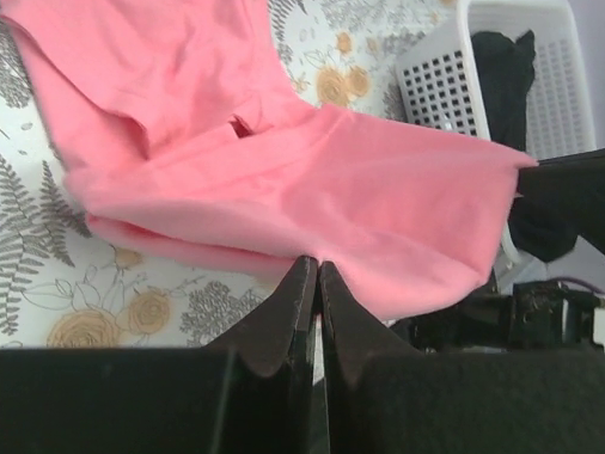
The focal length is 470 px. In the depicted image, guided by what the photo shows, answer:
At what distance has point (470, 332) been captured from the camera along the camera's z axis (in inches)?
20.44

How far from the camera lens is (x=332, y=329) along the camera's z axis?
90 mm

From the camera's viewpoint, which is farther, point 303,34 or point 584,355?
point 303,34

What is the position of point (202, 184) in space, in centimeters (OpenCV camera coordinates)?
(-5.8, -2.5, 27.5)

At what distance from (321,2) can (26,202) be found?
306mm

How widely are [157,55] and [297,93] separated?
0.421 feet

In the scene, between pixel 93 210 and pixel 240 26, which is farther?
pixel 240 26

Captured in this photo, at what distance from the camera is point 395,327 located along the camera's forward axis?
476 millimetres

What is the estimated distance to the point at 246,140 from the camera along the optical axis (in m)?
0.30

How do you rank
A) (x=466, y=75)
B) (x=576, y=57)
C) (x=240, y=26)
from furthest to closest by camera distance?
(x=576, y=57) → (x=466, y=75) → (x=240, y=26)

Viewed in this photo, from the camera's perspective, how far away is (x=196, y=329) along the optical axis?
32.4 centimetres

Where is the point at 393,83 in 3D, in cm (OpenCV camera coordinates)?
(9.9, -15.5, 49.7)

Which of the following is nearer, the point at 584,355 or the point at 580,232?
the point at 584,355

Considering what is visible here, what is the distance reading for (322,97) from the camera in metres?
0.42

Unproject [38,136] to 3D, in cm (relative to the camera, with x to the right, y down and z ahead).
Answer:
(-14.6, -5.0, 26.2)

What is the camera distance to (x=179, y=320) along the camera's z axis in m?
0.32

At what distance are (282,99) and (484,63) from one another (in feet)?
0.81

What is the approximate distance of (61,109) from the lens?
0.27 metres

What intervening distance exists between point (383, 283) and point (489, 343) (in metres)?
0.39

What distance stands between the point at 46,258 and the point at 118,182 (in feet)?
0.20

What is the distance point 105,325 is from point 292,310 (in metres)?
0.22

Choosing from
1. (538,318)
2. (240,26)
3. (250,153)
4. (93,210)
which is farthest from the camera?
(538,318)

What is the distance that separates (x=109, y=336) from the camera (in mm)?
284
